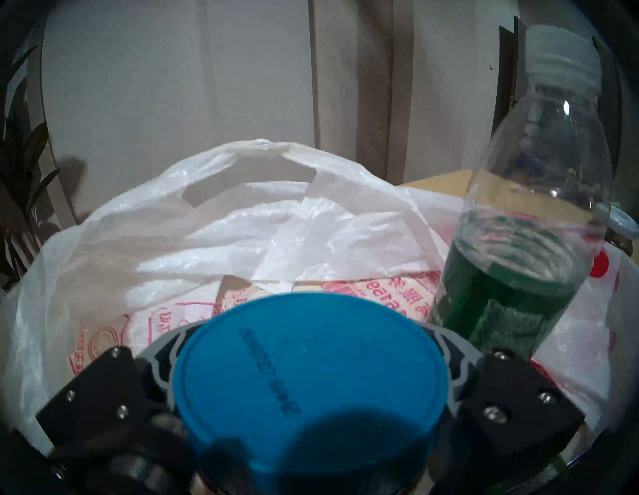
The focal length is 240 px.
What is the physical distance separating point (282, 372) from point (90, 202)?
148.0cm

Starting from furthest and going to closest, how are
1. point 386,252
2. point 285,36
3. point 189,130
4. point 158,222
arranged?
point 189,130 → point 285,36 → point 386,252 → point 158,222

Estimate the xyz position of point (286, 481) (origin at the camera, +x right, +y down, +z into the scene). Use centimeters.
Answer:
(-0.6, 5.2, 4.5)

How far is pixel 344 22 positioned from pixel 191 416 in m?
1.89

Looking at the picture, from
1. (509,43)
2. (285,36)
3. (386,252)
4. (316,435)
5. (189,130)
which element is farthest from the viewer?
(509,43)

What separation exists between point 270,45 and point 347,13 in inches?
27.60

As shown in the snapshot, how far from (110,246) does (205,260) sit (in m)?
0.07

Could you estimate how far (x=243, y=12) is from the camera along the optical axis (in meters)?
0.87

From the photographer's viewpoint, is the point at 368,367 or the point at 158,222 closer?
the point at 368,367

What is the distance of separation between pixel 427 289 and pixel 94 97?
145.1 cm

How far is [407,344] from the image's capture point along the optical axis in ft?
0.25

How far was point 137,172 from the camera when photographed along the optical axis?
1096mm

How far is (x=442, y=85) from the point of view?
163.8cm

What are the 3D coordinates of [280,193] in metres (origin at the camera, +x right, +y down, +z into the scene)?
(-0.035, -0.055, 0.248)

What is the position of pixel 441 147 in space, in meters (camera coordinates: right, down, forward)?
(1.055, -0.828, 1.917)

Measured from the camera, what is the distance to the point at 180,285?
19.5 cm

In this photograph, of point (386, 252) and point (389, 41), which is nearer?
point (386, 252)

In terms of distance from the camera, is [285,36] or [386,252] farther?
[285,36]

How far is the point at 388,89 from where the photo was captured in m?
1.65

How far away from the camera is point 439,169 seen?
6.645ft

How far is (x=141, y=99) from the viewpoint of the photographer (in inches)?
38.10

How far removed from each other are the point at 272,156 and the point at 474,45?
2570 mm

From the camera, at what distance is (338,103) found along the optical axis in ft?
4.95
